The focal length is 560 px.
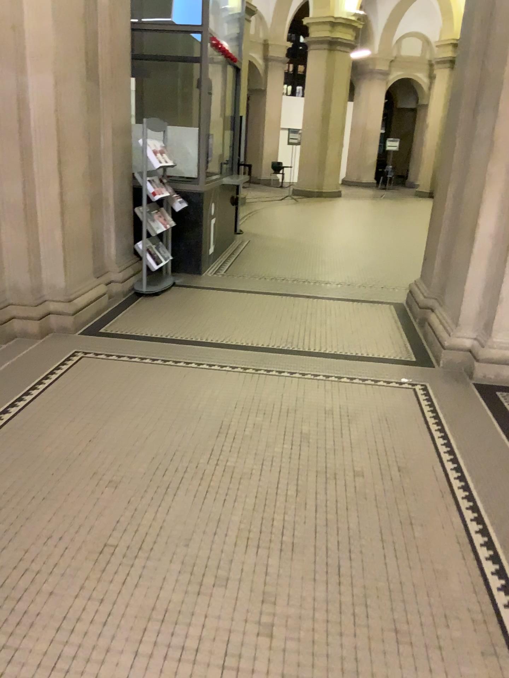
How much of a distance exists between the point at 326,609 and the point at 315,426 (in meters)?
1.30

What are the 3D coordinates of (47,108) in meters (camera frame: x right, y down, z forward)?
(-1.41, -1.53, 3.84)

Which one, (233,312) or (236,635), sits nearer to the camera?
(236,635)

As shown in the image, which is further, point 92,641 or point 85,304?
point 85,304

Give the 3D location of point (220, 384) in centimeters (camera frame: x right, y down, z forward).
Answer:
(-21, 33, 356)

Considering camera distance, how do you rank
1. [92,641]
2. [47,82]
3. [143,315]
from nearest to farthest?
[92,641], [47,82], [143,315]

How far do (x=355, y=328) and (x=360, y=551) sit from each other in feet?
8.93

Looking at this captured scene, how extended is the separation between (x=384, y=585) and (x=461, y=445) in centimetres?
121

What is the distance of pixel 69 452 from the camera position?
106 inches

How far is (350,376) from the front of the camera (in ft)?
12.4

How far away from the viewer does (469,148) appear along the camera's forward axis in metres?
4.08

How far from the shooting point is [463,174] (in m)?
4.11

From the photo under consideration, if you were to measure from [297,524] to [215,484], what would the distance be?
0.43 m

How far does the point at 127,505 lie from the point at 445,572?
50.1 inches

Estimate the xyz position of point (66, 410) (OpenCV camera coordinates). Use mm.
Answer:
(-1033, 436, 3102)

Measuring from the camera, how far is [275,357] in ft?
13.1

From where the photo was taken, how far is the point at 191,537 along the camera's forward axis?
218 centimetres

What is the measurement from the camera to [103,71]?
15.7ft

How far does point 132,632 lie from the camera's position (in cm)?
174

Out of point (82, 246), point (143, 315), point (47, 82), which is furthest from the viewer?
point (143, 315)

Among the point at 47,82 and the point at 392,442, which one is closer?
the point at 392,442

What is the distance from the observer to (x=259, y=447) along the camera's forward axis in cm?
286

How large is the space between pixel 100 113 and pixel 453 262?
10.4ft
